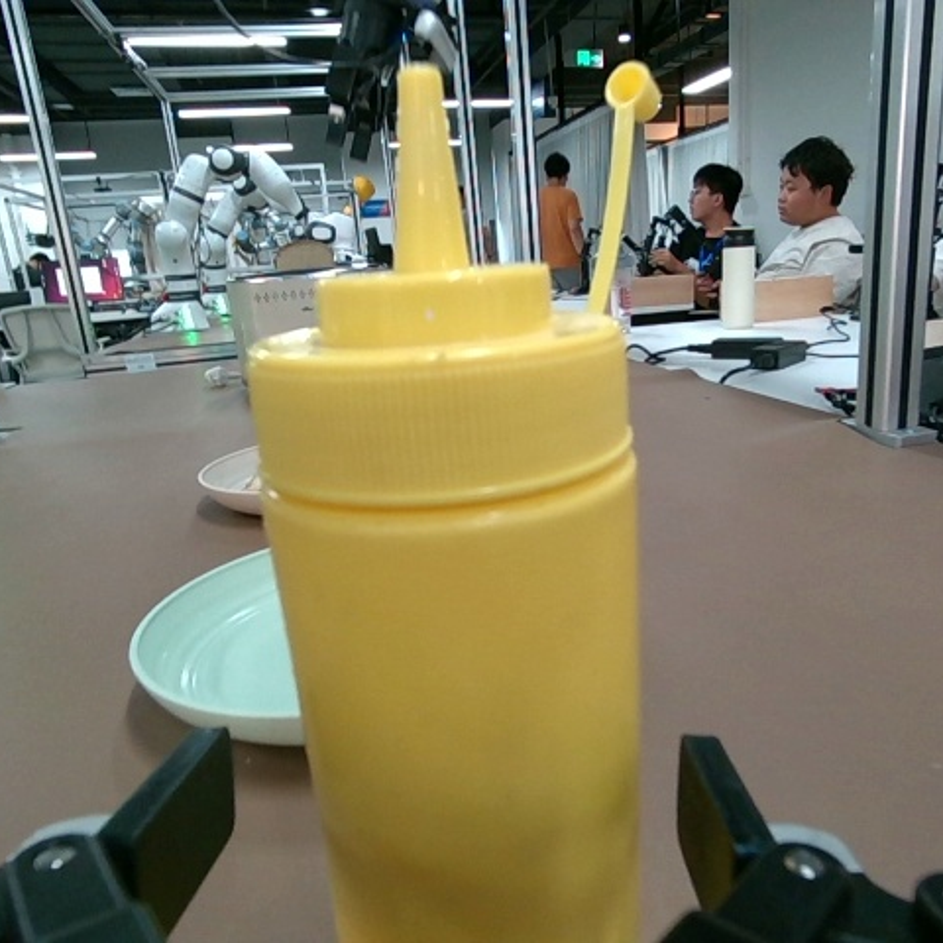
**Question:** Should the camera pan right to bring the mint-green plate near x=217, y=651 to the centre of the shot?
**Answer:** no

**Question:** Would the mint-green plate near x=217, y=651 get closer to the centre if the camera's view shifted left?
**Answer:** yes

